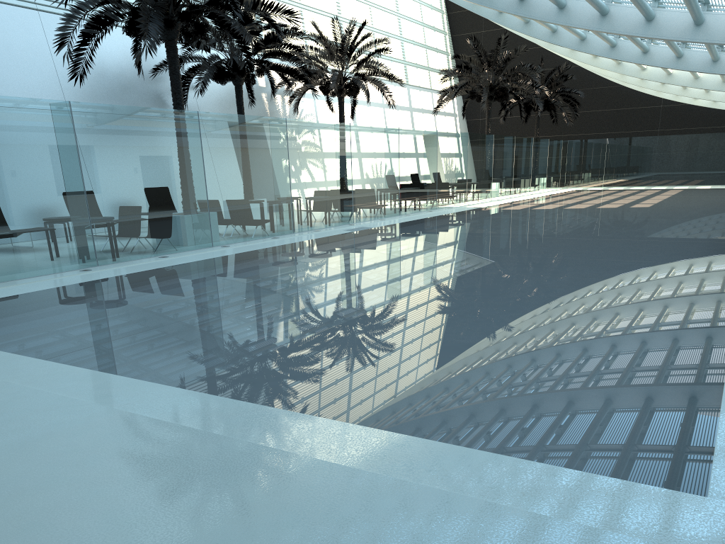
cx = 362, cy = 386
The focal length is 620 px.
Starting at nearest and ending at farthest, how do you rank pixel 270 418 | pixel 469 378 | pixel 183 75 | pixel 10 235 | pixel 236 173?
pixel 270 418 < pixel 469 378 < pixel 10 235 < pixel 236 173 < pixel 183 75

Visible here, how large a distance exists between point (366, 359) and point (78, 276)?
679 cm

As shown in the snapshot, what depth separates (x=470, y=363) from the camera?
5.01m

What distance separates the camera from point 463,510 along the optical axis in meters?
2.79

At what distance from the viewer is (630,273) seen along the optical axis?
876 centimetres

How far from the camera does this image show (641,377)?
4553 millimetres

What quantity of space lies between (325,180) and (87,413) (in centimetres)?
1335

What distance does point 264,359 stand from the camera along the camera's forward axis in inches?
208

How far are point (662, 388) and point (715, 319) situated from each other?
2.35 metres

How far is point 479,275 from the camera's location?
8985mm

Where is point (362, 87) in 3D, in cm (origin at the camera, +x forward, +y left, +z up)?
(2242, 1, 1087)

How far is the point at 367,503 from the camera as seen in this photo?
2.87 m

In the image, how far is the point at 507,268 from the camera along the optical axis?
945cm

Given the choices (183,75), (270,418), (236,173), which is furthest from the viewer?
(183,75)

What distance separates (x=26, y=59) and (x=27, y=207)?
918cm

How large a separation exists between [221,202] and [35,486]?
1101 cm

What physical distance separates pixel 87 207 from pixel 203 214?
270 centimetres

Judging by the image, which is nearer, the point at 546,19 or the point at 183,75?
the point at 546,19

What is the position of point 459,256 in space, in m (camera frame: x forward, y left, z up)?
(10.87, -1.70, 2.29)

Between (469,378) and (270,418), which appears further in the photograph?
(469,378)

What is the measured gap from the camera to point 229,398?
4398 mm

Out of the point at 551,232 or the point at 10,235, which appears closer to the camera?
the point at 10,235

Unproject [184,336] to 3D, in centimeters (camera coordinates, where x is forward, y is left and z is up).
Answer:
(612, 176, 50)
